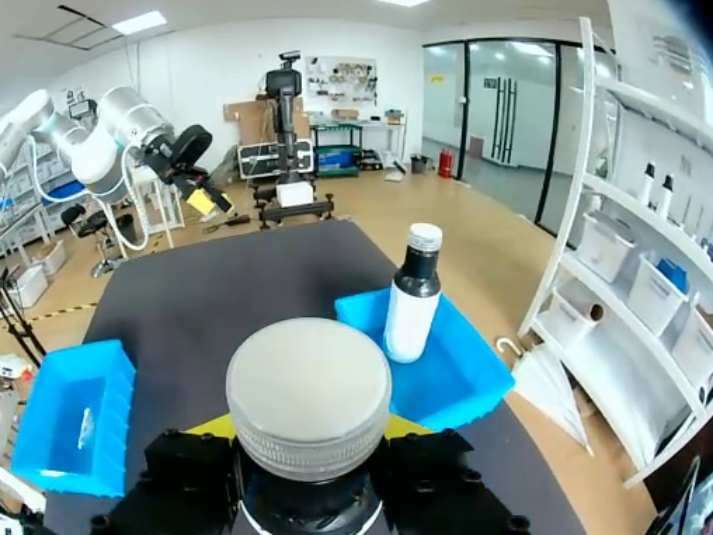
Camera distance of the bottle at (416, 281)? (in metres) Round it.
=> 0.34
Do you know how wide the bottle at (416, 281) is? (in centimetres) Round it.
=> 6
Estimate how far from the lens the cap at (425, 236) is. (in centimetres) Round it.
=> 31
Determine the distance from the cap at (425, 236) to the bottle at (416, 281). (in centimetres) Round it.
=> 6
